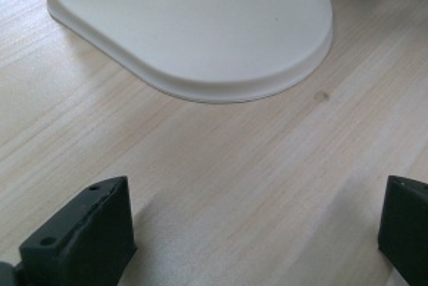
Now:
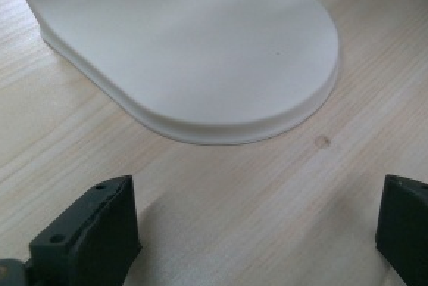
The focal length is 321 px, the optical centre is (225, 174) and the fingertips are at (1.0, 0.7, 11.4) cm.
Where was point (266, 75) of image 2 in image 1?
[268, 38]
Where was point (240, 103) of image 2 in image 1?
[246, 63]
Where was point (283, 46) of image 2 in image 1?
[281, 12]
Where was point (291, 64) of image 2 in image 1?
[290, 27]
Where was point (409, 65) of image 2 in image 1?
[397, 28]
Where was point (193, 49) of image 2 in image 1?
[198, 16]
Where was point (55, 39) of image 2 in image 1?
[64, 13]
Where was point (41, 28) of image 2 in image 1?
[49, 4]
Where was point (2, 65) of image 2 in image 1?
[8, 43]
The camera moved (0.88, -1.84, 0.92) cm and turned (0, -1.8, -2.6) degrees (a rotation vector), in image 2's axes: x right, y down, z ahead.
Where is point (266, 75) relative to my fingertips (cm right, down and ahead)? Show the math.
Match in image 1: (268, 38)
Lens distortion: small
Corrected for the turn = (268, 38) rotated by (0, 1.8, 2.6) degrees = (284, 40)
Parallax in y = 40 − 75 = -35 px
Pixels from centre = 40 − 174 = -134 px
Depth = (focal length × move down − pixels from centre × move ahead) / parallax = (321 × (-1.84) − (-134) × 0.92) / (-35) = (-590.64 − (-123.28)) / (-35) = -467.36 / (-35) = 13.4 cm
Right of the camera = (x − centre x) × depth / focal length = (266 − 225) × 13.4 / 321 = 1.7 cm
Down from the camera = (y − centre y) × depth / focal length = (75 − 174) × 13.4 / 321 = -4.1 cm
Offset = (right, down, depth) − fingertips = (1.7, -4.1, 13.4) − (1.0, 0.7, 11.4) = (0.7, -4.8, 2.0) cm
Would the fingertips close on that exact spot? no
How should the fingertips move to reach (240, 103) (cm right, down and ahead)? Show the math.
Match in image 1: (246, 63)
Lens distortion: small
Corrected for the turn = (246, 63) rotated by (0, 1.8, 2.6) degrees = (261, 64)
Parallax in y = 64 − 103 = -39 px
Pixels from centre = 64 − 174 = -110 px
Depth = (focal length × move down − pixels from centre × move ahead) / parallax = (321 × (-1.84) − (-110) × 0.92) / (-39) = (-590.64 − (-101.2)) / (-39) = -489.44 / (-39) = 12.5 cm
Right of the camera = (x − centre x) × depth / focal length = (240 − 225) × 12.5 / 321 = 0.6 cm
Down from the camera = (y − centre y) × depth / focal length = (103 − 174) × 12.5 / 321 = -2.8 cm
Offset = (right, down, depth) − fingertips = (0.6, -2.8, 12.5) − (1.0, 0.7, 11.4) = (-0.4, -3.5, 1.1) cm
Would the fingertips close on that exact spot? no
